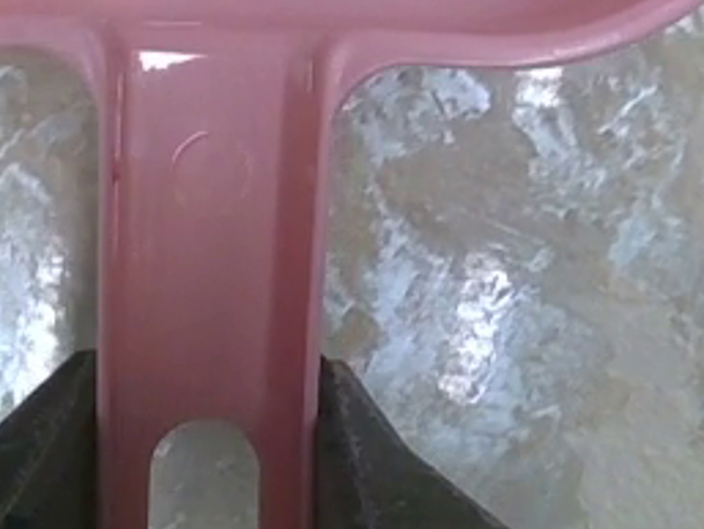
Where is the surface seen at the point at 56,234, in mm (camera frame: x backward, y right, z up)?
(-155, -44, 5)

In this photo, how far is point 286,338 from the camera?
127mm

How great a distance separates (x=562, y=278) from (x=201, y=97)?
6.9cm

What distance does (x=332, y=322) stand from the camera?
0.163 meters

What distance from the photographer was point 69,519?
0.100 meters

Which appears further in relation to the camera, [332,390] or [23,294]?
[23,294]

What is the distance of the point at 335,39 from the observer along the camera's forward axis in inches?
4.77

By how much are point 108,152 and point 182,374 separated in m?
0.028

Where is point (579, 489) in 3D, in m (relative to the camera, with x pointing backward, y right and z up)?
(-0.175, 0.036, -0.035)

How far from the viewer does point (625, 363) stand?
6.68 inches

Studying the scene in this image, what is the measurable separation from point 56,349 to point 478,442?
6.7 centimetres

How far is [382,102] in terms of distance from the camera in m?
0.155

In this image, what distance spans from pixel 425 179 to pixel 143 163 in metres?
0.051

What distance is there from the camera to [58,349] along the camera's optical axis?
0.526 feet

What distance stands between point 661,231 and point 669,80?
0.023 meters

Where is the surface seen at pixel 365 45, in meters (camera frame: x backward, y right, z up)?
(-0.121, 0.001, 0.025)

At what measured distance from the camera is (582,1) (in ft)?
0.460

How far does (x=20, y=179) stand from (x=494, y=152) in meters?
0.070

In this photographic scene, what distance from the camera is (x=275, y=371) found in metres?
0.128
